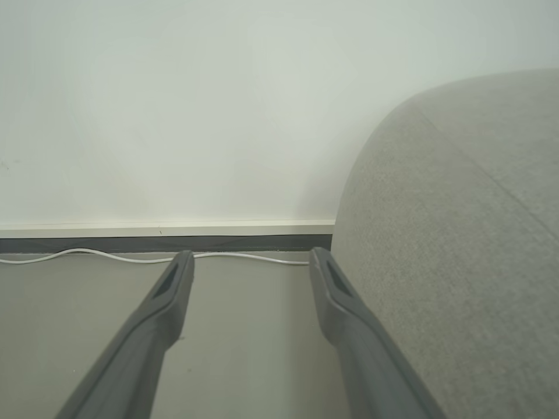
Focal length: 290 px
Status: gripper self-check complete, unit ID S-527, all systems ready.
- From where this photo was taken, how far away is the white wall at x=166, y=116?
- About 42.1 cm
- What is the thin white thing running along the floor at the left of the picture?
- A white cable
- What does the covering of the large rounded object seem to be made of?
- Woven fabric
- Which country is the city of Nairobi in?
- Nairobi is in Kenya.
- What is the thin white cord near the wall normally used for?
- Carrying power or data
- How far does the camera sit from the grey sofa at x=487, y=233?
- About 14.2 cm
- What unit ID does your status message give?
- The unit ID is S-527.
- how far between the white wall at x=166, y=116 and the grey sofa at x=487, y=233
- About 41.4 cm
